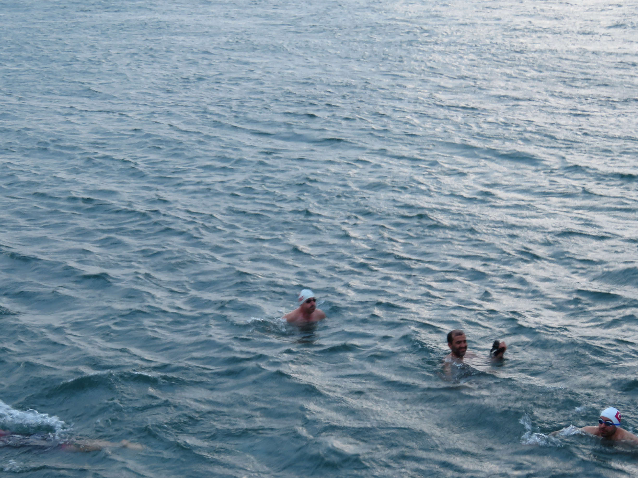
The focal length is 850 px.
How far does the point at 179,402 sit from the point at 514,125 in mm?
18430

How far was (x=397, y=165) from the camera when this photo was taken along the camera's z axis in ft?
83.2

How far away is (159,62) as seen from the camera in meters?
38.4

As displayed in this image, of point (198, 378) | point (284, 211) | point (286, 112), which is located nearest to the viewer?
point (198, 378)

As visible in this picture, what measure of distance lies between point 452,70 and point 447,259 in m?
18.9

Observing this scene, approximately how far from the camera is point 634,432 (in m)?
12.9

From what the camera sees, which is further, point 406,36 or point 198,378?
point 406,36

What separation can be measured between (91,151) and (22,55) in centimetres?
1522

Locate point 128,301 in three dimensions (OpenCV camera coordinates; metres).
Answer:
(-3.90, 1.29, 17.27)

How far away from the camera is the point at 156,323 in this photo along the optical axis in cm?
1643

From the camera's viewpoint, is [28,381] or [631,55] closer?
[28,381]

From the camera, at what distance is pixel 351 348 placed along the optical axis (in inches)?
611

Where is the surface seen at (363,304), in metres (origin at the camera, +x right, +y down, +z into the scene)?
(0.90, 1.33, 17.11)

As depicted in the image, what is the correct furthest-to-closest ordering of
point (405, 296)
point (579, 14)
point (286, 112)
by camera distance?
point (579, 14)
point (286, 112)
point (405, 296)

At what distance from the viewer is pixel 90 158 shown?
26150 millimetres

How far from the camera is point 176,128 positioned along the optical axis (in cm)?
2915

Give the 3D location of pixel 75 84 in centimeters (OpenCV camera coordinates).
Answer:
(-982, -622, 3453)

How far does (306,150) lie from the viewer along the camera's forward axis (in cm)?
2684

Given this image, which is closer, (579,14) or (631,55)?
(631,55)

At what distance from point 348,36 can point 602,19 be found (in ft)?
45.0

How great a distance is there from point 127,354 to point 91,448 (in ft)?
8.83

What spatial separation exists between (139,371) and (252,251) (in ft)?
18.5

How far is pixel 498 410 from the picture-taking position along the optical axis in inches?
532
